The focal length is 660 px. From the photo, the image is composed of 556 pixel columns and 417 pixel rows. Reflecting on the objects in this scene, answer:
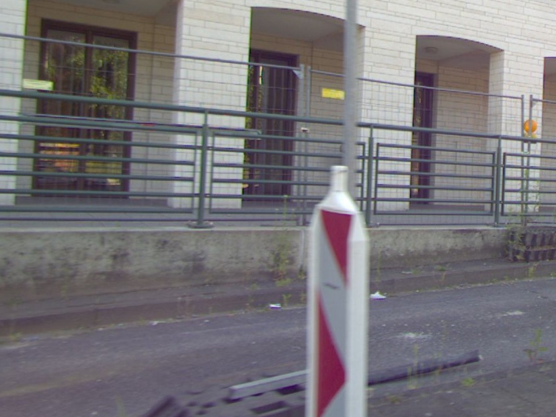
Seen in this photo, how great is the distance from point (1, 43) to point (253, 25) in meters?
5.75

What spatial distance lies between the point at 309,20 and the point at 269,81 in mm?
8047

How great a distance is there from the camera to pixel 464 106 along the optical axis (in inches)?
690

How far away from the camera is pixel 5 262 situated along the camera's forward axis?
6.62 metres

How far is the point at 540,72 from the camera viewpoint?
59.7ft

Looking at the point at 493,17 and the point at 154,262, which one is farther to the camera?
the point at 493,17

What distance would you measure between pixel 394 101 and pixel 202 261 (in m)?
7.65

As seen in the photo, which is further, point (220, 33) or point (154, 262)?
point (220, 33)

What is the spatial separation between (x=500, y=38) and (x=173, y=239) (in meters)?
10.4

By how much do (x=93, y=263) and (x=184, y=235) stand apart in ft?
2.83

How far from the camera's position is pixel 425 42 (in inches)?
612

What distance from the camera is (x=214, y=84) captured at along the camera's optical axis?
12.4 meters

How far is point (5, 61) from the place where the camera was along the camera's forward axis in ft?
37.1

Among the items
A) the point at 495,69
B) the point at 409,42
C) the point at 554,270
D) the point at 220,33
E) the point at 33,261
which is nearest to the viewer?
the point at 33,261

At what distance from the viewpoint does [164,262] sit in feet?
23.2

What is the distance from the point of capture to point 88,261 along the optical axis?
269 inches

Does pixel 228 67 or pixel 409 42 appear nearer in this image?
pixel 228 67

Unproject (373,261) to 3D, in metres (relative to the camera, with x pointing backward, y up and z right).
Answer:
(-7.84, -0.61, 1.13)

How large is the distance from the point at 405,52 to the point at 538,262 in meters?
6.77

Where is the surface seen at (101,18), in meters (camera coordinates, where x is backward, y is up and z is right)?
(-14.46, 3.79, -3.54)

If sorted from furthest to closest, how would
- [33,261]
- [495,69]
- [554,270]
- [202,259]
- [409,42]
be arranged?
[495,69] → [409,42] → [554,270] → [202,259] → [33,261]

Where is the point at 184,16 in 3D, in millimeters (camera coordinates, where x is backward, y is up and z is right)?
(-12124, 3274, -1618)

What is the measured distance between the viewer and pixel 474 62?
1724 cm
